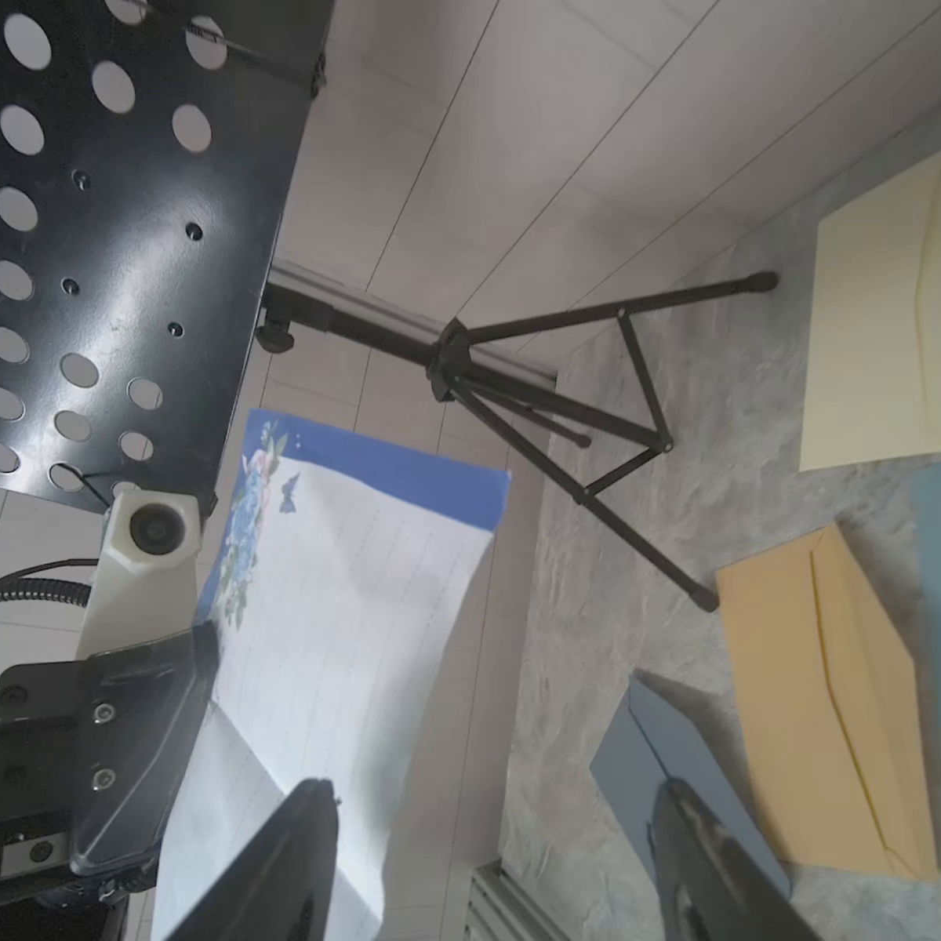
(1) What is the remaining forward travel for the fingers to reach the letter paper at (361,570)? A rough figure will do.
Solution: Around 4 centimetres.
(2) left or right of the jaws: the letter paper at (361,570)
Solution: Left.
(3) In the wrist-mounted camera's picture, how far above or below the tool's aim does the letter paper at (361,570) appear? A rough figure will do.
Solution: Up: 2 centimetres.
